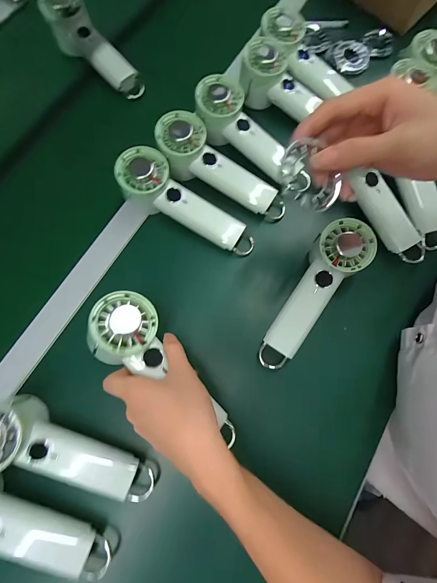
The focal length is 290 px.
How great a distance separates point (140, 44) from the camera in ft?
2.70

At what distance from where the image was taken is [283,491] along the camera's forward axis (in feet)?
1.07

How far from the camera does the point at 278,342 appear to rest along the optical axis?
13.37 inches

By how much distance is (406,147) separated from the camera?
215 mm

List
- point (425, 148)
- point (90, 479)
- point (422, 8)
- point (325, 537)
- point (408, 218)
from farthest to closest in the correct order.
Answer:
point (422, 8)
point (408, 218)
point (90, 479)
point (325, 537)
point (425, 148)

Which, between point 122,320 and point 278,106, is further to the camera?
point 278,106

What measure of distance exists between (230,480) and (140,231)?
317mm

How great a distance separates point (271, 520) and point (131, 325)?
0.21 metres

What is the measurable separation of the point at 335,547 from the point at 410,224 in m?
0.37

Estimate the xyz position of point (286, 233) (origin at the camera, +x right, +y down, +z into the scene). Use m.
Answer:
(0.098, -0.083, 0.412)

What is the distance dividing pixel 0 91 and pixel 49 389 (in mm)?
578

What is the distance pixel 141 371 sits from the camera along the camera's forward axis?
0.29 metres

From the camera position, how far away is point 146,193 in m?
0.36

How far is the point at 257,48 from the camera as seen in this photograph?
15.83 inches

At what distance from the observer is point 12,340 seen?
2.910ft

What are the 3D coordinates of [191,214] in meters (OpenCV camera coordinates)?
(-0.035, -0.101, 0.377)

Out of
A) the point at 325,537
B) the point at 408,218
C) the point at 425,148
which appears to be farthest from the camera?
the point at 408,218

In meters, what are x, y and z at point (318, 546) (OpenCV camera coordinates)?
(0.086, 0.219, 0.246)

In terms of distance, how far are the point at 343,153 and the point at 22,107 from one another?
2.185 ft

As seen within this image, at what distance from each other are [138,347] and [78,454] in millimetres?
141

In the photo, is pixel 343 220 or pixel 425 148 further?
pixel 343 220

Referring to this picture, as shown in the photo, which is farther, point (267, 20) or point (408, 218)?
point (267, 20)

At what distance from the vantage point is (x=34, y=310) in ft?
2.94
